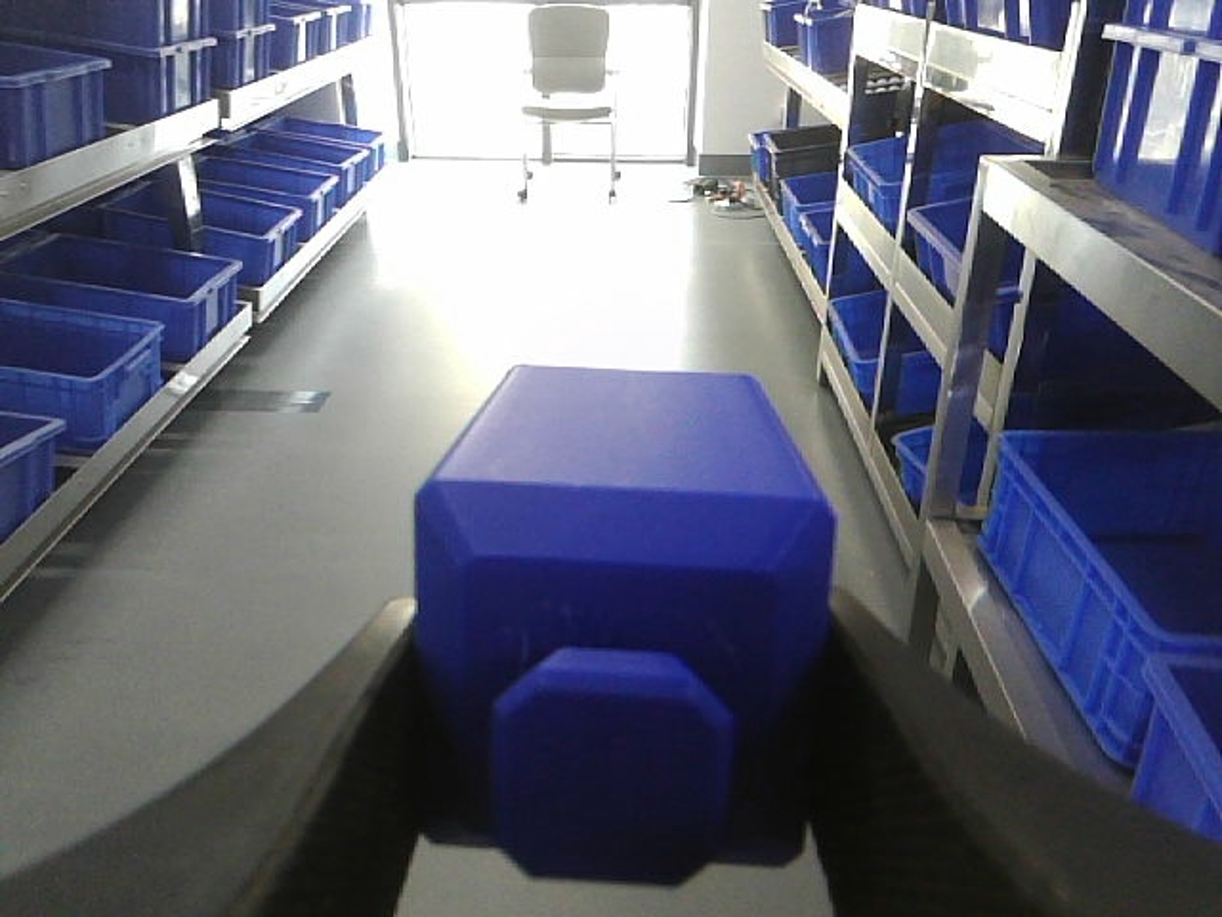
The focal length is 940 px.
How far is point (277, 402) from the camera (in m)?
2.596
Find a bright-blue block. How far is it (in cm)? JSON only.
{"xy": [621, 572], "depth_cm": 9.3}
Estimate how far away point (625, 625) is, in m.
0.094
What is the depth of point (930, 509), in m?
1.334
